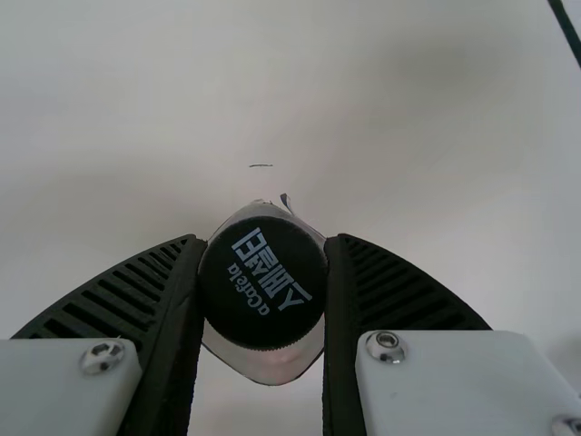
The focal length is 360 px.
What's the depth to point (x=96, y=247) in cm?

29.3 cm.

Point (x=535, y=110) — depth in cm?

38.4 cm.

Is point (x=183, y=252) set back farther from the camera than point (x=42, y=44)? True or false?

False.

